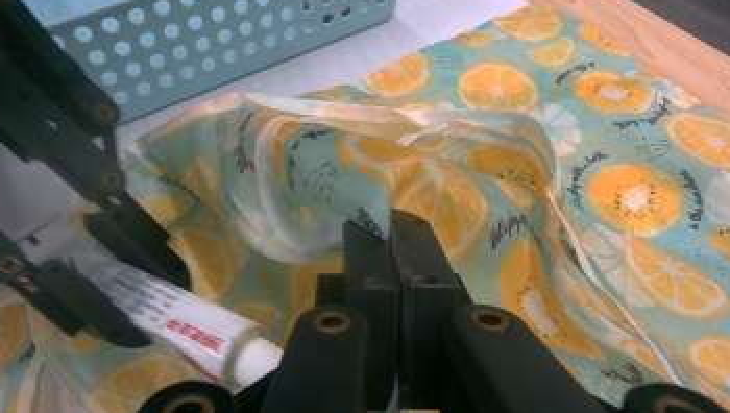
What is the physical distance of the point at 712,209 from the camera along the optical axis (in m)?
0.254

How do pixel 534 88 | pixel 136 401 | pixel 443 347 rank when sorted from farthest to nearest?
1. pixel 534 88
2. pixel 136 401
3. pixel 443 347

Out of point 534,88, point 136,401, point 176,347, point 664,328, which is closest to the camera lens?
point 176,347

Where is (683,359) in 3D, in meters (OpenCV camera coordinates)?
(0.145, 0.070, 0.212)

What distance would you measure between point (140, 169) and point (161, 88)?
0.102m

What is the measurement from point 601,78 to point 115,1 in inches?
11.70

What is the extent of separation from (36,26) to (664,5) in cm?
174.2

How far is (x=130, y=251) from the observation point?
0.150m

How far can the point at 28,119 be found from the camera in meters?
0.136

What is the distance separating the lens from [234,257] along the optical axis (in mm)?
235

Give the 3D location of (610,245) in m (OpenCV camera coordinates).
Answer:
(0.129, 0.021, 0.244)

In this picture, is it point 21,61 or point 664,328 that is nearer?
point 21,61

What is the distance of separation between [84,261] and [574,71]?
307mm

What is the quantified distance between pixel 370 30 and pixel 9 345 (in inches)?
11.83

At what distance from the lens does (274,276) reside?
0.764ft

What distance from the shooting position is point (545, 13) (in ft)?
1.131

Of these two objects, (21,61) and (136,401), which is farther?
(136,401)

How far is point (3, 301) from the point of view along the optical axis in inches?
7.92

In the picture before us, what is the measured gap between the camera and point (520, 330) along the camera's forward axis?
7.3cm

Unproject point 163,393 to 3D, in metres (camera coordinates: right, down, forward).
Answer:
(-0.027, 0.025, 0.059)

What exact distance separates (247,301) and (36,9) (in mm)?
331

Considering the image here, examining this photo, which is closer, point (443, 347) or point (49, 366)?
point (443, 347)

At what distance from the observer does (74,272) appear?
5.19 inches
